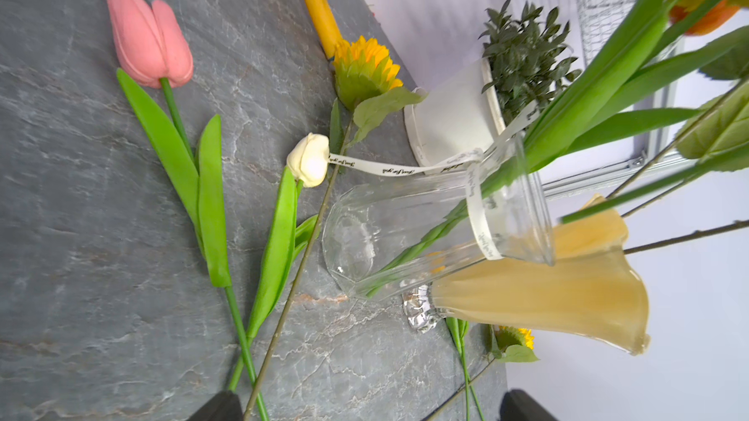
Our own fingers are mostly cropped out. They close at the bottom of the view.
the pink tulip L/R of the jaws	Left.
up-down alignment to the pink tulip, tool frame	Up: 4.2 inches.
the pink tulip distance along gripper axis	4.9 inches.
